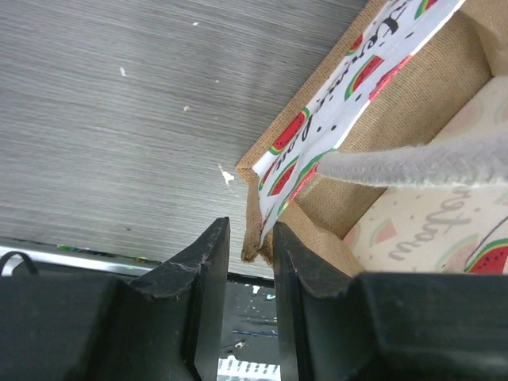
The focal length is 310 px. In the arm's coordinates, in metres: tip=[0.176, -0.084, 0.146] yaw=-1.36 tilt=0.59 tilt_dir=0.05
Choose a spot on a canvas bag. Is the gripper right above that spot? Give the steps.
Canvas bag: at (448, 71)
Spot straight below the gripper: (235, 166)
Gap right in the image ≈ 0.184 m
Gap up in the image ≈ 0.083 m
Image right, in the arm's axes = (cos(yaw), sin(yaw)) = (cos(-1.36), sin(-1.36)) = (0.209, -0.978)
Image up, in the arm's axes = (-sin(yaw), cos(yaw)) = (0.978, 0.209)
Move = gap right × image right + gap up × image up = 0.184 × (0.209, -0.978) + 0.083 × (0.978, 0.209) = (0.120, -0.163) m
New position = tip + move = (0.176, -0.084) + (0.120, -0.163) = (0.296, -0.247) m
Distance to move = √(0.120² + (-0.163)²) = 0.202 m
Lined up (within 0.02 m)? 0.202 ≥ 0.02, so no
